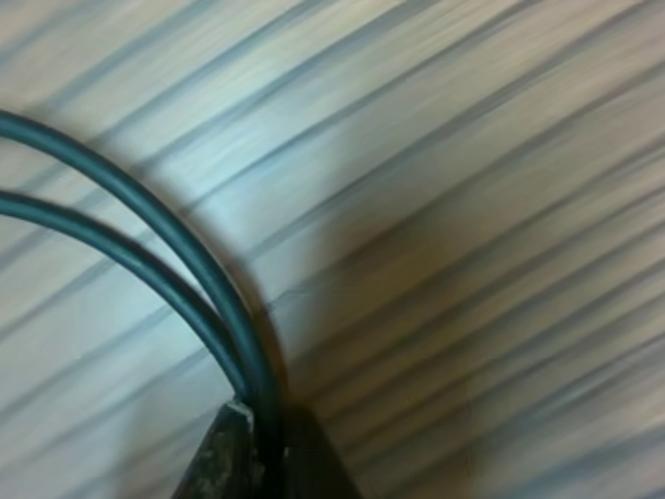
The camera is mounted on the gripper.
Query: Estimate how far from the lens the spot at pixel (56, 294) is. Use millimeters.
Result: 100
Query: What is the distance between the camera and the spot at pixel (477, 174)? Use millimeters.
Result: 100
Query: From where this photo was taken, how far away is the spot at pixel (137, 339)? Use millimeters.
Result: 100
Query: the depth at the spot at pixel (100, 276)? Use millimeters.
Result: 100
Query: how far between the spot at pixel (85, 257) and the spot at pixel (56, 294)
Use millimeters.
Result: 8
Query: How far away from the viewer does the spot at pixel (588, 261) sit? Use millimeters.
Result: 101
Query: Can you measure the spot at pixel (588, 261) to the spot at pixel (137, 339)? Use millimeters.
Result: 75
